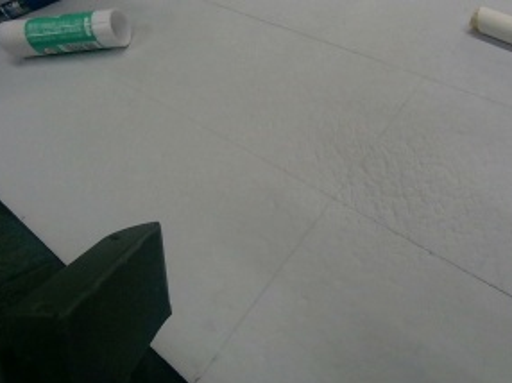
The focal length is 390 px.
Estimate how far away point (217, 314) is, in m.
0.18
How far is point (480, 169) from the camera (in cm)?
19.2
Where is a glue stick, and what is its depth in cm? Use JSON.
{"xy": [65, 31], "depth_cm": 27.6}
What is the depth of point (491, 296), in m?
0.17
